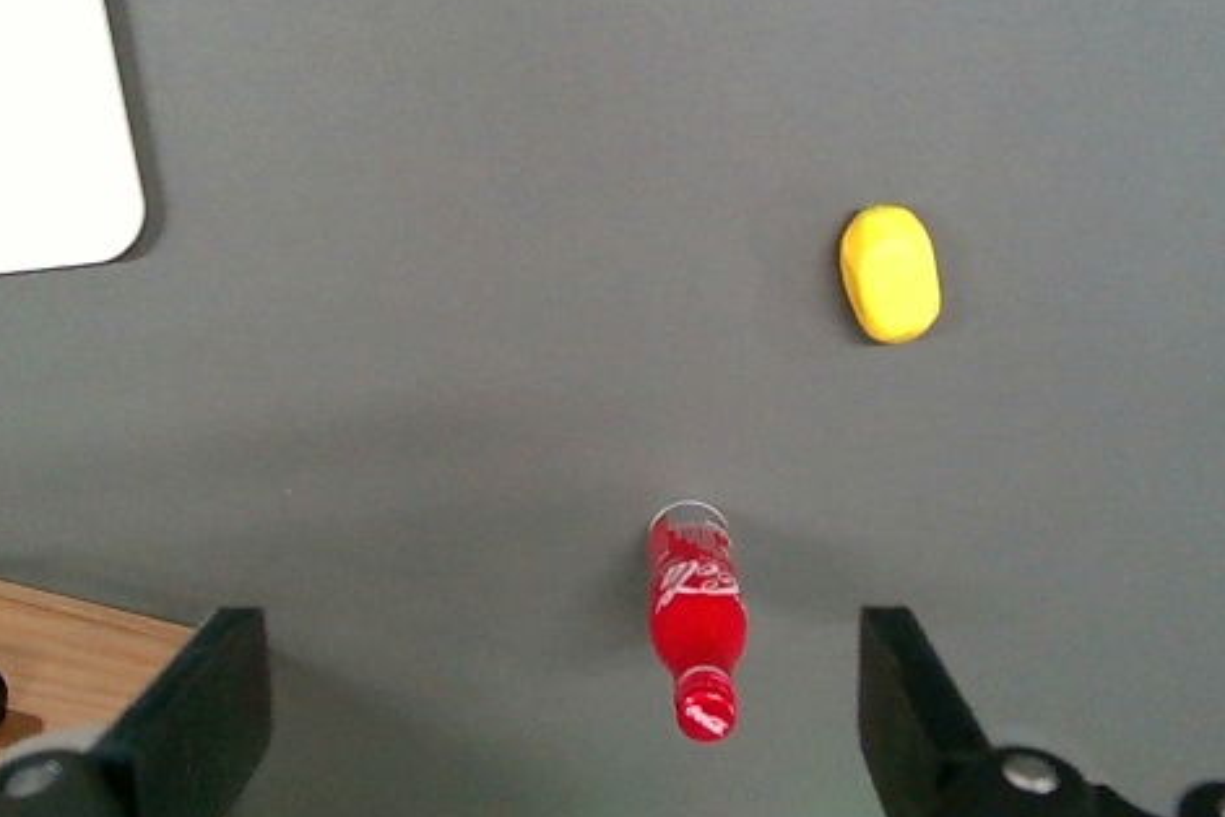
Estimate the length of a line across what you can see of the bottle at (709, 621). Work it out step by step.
True span ≈ 4.8 cm
Edges: (651, 623), (744, 620)
Span in the image = √((744 - 651)² + (623 - 620)²) = 93 px
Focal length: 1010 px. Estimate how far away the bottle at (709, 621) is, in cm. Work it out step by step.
Distance from the camera = focal length · true span / span in the image = 1010 · 4.8 / 93 = 52.1 cm
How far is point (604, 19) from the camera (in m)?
0.58
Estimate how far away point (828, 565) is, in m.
0.65
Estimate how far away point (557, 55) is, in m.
0.59
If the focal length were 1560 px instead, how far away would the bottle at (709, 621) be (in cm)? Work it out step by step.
Distance from the camera = focal length · true span / span in the image = 1560 · 4.8 / 93 = 80.5 cm
